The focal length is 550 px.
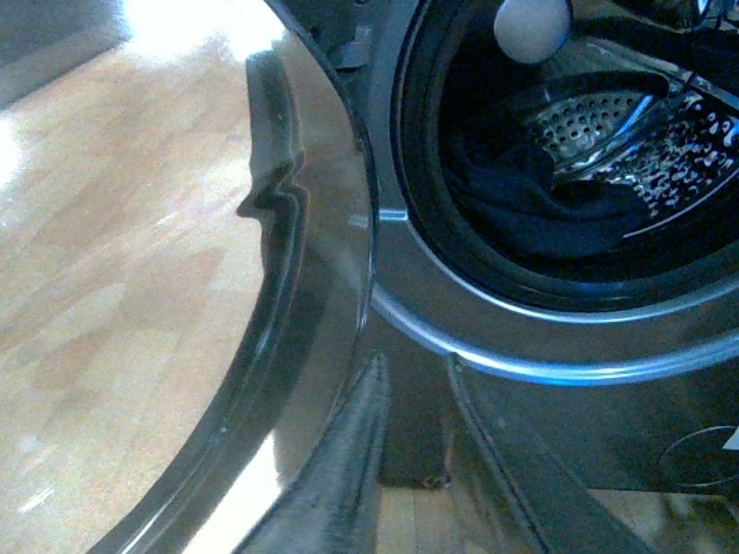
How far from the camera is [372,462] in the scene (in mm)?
72

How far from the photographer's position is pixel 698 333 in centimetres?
55.1

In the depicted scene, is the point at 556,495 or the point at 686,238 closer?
the point at 556,495

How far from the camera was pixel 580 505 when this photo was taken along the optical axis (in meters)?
0.066

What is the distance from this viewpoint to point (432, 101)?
42.1cm

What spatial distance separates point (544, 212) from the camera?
1.739ft

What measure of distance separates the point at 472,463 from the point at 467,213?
0.463 m

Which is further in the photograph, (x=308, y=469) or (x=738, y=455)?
(x=738, y=455)

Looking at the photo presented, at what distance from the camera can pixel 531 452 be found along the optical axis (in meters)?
0.074

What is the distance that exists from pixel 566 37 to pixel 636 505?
0.646m

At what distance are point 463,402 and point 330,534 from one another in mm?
31

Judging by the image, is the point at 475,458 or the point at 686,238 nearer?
the point at 475,458

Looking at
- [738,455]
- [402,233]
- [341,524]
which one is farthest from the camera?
[738,455]

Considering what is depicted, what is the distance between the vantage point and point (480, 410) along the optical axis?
0.082 m

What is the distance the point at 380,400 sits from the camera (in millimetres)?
85

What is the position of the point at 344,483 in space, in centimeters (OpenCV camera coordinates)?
(-0.3, 2.5, 6.7)

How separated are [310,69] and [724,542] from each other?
74.3 cm

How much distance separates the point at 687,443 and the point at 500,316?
290mm

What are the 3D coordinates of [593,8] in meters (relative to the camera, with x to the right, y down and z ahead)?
(0.320, -0.384, 0.782)

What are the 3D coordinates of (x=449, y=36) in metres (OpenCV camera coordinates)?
(0.057, -0.173, 0.392)

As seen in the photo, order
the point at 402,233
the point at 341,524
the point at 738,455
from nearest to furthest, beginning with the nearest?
the point at 341,524, the point at 402,233, the point at 738,455

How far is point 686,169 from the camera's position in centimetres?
64.2

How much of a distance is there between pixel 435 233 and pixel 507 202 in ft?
0.290
